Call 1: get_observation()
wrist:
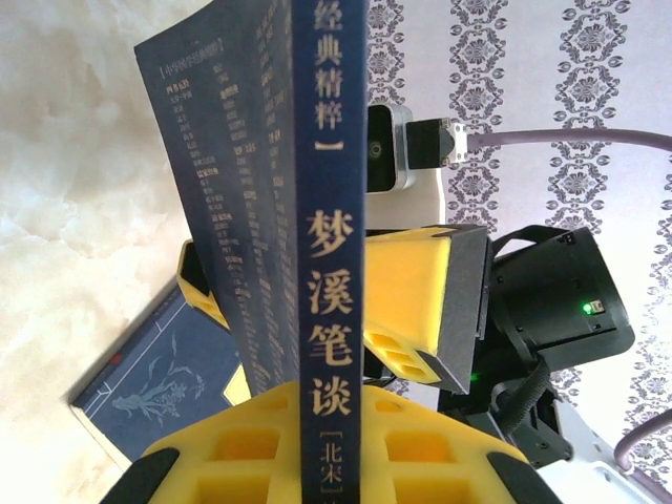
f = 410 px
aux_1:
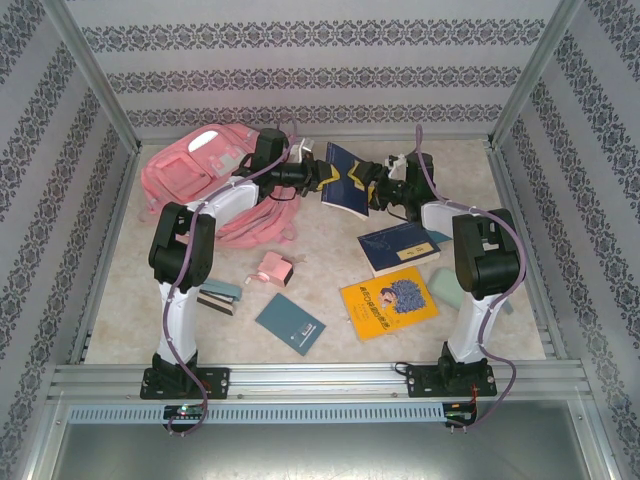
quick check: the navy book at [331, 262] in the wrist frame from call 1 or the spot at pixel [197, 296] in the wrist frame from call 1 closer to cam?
Closer: the navy book at [331, 262] in the wrist frame from call 1
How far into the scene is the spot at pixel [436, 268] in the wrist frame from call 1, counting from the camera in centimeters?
It's roughly 11.5 cm from the lens.
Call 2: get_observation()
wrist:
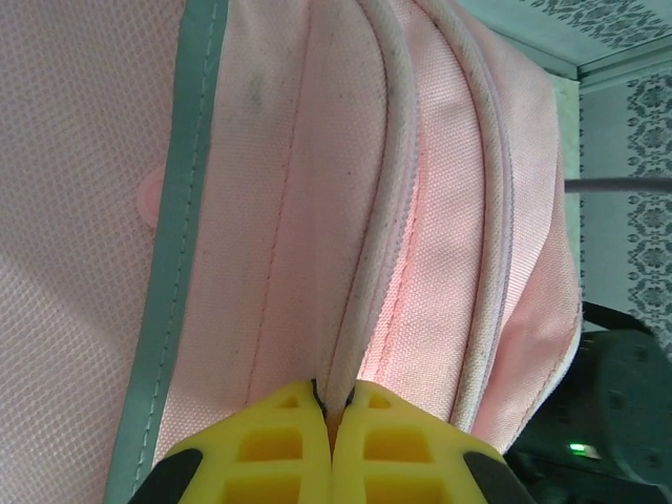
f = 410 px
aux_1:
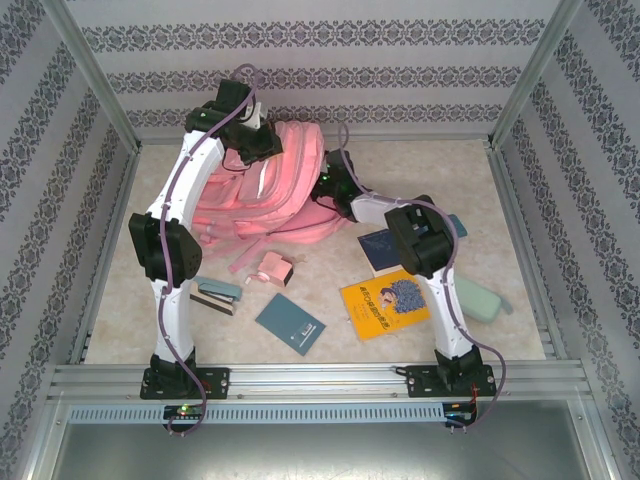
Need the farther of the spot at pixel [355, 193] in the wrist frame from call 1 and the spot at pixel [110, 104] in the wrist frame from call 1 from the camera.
The spot at pixel [110, 104] in the wrist frame from call 1 is the more distant one.
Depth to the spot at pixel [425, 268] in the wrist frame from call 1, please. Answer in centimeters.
Its depth is about 11.5 cm.
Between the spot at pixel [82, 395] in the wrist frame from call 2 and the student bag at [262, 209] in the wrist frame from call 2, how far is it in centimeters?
About 6.9 cm, straight-line.
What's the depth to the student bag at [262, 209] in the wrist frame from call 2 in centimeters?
The camera is 11.0 cm from the student bag at [262, 209] in the wrist frame from call 2.
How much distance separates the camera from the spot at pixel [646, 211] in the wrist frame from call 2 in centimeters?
Close to 62.4 cm.
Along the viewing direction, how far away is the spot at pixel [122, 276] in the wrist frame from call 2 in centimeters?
10.9 cm, roughly.
